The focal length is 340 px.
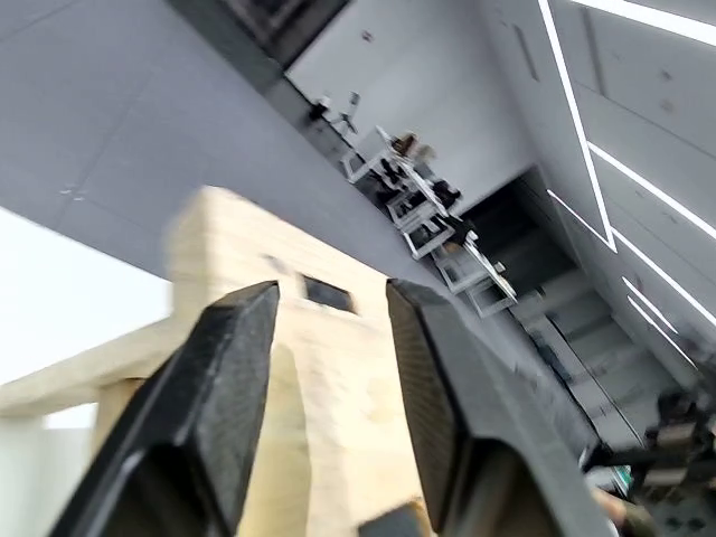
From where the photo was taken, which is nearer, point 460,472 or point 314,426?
point 460,472

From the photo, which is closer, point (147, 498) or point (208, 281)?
point (147, 498)

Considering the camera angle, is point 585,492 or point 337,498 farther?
point 337,498

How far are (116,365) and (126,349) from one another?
0.013 metres

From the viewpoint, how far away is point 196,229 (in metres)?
0.151

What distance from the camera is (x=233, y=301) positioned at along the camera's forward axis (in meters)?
0.078

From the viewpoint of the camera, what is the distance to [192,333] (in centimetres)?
6.9

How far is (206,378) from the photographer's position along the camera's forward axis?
62mm

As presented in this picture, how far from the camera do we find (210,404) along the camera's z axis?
2.39 inches

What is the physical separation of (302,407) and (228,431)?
65mm

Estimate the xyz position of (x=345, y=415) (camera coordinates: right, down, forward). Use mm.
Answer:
(-4, 57, 145)

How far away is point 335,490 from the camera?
0.118 m

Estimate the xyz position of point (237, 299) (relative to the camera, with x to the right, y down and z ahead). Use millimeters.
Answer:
(-27, 4, 80)

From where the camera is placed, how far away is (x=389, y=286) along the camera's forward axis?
0.091 m

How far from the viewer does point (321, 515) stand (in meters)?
0.109

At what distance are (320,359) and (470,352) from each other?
0.098m

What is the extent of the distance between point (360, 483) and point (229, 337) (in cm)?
9.5

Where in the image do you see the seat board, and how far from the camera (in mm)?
(324,370), 149 mm
